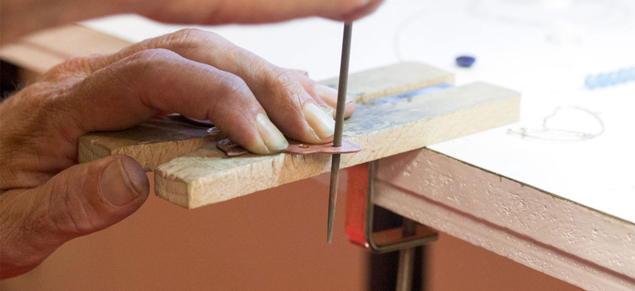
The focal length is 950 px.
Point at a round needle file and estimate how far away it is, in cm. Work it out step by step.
Location: (338, 128)
Edges: (328, 242), (347, 24)
Apparent span = √((347 − 328)² + (242 − 24)²) = 219 px
True span ≈ 9.2 cm
Depth = focal length × true span ÷ apparent span = 950 × 9.2 ÷ 219 = 39.9 cm
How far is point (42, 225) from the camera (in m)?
0.46
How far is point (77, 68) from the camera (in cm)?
51.5
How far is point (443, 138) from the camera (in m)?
0.49
